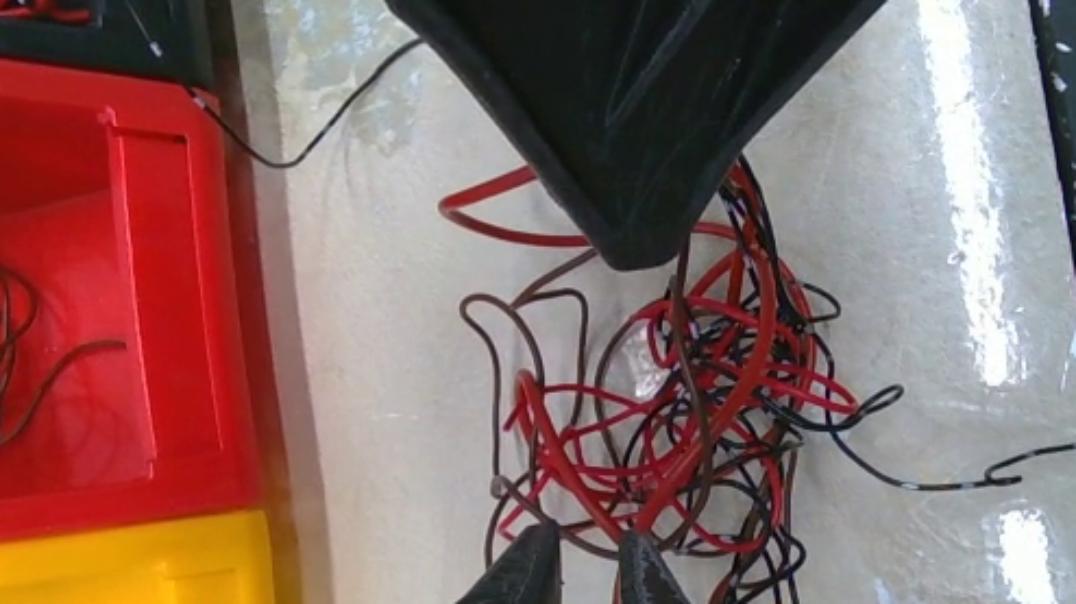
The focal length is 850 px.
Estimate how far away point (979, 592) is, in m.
0.223
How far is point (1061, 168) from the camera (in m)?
0.218
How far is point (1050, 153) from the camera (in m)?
0.219
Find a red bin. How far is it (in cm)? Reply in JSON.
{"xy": [77, 177], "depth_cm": 26.4}
